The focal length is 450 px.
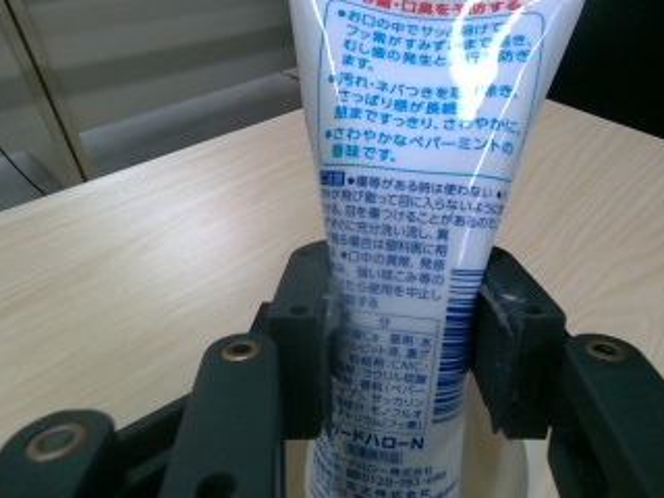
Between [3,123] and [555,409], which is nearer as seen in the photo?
[555,409]

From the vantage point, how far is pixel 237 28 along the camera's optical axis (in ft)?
4.725

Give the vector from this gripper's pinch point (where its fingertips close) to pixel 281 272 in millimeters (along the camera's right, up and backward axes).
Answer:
(-48, -9, -177)

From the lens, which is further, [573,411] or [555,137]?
[555,137]

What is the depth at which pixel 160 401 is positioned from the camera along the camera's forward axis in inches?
8.71

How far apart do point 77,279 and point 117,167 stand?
4.452 feet

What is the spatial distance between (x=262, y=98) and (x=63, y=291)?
184.6 cm

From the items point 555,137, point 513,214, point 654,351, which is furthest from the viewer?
point 555,137

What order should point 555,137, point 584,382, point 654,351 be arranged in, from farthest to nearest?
point 555,137, point 654,351, point 584,382

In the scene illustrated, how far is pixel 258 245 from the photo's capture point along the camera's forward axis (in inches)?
12.15

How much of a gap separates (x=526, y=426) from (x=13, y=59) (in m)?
1.334

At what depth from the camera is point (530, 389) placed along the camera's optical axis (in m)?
0.076

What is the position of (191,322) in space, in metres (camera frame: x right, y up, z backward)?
(-0.079, -0.042, -0.258)

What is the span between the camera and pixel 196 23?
1338 millimetres

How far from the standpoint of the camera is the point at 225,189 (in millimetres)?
359

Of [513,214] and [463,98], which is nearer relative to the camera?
[463,98]

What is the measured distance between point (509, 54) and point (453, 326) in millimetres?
49

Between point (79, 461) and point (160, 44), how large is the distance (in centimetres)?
145.9

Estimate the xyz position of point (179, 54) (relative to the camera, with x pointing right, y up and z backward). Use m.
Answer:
(-0.452, 0.577, -1.350)

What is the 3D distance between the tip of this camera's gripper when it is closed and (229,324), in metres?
0.167

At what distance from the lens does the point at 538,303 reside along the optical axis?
7.7 cm

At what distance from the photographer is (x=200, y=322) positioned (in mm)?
258

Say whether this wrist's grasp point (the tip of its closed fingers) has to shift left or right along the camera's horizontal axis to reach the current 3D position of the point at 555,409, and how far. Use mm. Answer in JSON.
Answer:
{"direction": "right", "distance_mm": 21}

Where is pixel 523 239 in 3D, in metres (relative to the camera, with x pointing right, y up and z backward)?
(0.137, 0.007, -0.314)

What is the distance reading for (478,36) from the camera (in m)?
0.075

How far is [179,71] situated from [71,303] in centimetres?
128.6

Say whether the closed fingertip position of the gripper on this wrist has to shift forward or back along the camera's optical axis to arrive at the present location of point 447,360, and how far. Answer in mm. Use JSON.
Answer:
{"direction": "back", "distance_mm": 27}
